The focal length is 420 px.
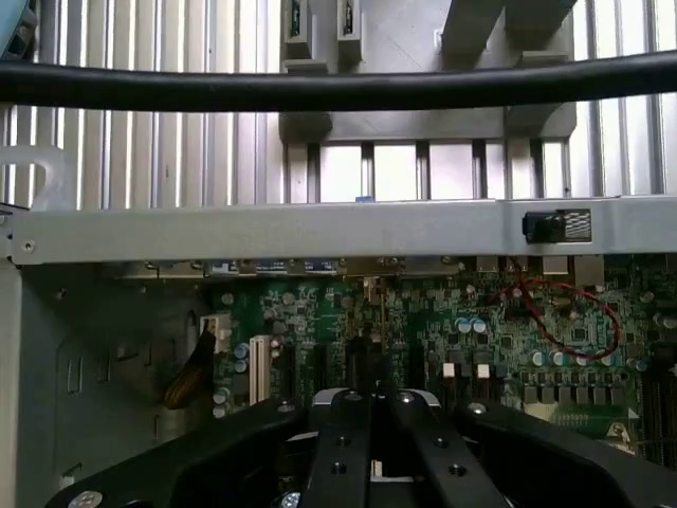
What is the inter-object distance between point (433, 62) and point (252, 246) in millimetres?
235

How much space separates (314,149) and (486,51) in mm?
139

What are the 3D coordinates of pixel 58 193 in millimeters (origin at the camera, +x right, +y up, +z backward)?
(-110, 26, -163)

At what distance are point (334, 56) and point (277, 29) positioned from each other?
51 mm

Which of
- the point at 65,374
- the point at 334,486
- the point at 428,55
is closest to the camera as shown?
the point at 334,486

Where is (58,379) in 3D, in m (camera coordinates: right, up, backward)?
(-0.105, -0.045, -0.154)

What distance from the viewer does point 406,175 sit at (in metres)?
0.30

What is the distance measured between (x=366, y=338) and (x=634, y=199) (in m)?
0.18

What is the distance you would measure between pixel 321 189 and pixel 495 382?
6.82 inches

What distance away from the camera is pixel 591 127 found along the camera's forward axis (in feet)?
0.95

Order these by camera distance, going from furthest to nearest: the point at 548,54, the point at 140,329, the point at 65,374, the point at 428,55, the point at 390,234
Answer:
the point at 428,55 > the point at 548,54 > the point at 140,329 > the point at 65,374 > the point at 390,234

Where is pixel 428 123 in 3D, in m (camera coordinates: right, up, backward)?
(0.064, 0.096, -0.293)

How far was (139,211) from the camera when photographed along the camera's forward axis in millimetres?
128

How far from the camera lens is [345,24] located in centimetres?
27.6

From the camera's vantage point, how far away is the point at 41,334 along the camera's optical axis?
14.5 centimetres

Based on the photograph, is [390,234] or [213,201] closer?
[390,234]

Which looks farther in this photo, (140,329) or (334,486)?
(140,329)

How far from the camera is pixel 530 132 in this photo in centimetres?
28.9

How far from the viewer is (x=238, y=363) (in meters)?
0.28

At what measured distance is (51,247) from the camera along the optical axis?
0.13 metres

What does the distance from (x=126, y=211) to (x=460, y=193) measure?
8.93 inches

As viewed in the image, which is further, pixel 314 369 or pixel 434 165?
pixel 434 165

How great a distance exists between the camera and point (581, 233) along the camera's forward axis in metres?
0.12
